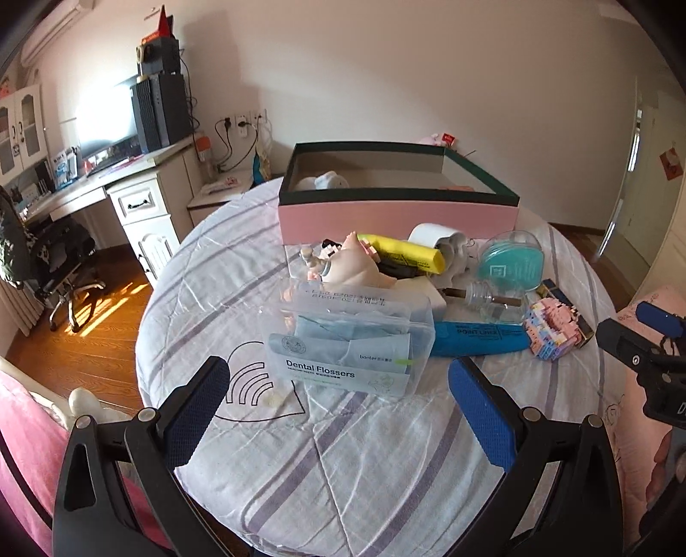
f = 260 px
The camera sees the surface at column 243, row 126 at a depth of one hundred seventeen centimetres.
The distance from the camera to the surface at column 380, row 91 is one hundred thirteen centimetres.
The camera is separated from the surface at column 155, row 263 by one hundred six centimetres.
